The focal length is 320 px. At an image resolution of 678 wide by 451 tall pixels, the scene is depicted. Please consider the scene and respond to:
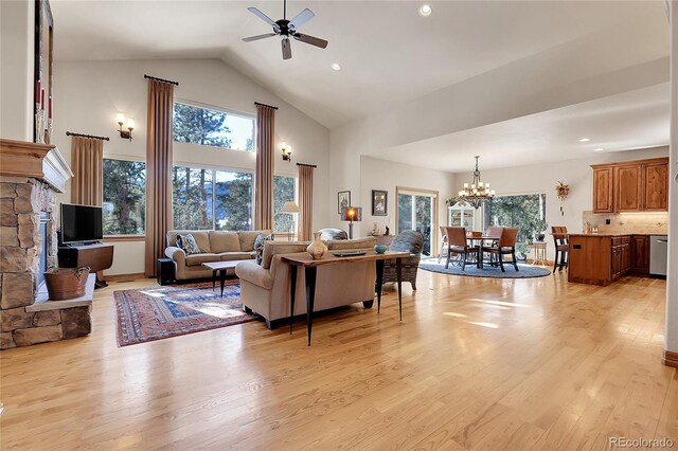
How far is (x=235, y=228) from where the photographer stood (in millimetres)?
7355

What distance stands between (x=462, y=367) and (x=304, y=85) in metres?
6.49

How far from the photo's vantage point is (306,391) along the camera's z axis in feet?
6.72

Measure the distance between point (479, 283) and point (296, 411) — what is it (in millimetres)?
4770

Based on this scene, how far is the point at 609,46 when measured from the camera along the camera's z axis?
4.16 m

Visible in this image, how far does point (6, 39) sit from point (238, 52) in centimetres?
440

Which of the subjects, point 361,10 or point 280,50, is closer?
point 361,10

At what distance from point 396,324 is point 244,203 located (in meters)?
5.21

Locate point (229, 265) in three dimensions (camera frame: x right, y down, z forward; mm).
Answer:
(-1595, 578, 4645)

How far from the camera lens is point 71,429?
1.65m

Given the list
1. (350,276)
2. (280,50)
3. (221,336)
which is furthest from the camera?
(280,50)

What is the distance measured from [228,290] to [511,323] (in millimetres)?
3922

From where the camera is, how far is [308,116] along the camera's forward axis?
8.48m

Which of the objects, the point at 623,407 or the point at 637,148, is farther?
the point at 637,148

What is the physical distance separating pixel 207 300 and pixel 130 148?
3725 millimetres

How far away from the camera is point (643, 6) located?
3723 millimetres

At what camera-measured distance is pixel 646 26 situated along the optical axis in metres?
3.86

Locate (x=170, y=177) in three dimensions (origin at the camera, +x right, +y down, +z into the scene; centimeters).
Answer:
(-336, -96, 634)

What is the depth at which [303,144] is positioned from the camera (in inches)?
330

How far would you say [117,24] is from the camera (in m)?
4.91

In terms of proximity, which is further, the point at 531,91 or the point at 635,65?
the point at 531,91

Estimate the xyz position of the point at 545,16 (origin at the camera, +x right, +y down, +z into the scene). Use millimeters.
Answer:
(2630, -2670, 4074)

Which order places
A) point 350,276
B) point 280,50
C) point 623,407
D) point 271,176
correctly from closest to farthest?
point 623,407 → point 350,276 → point 280,50 → point 271,176
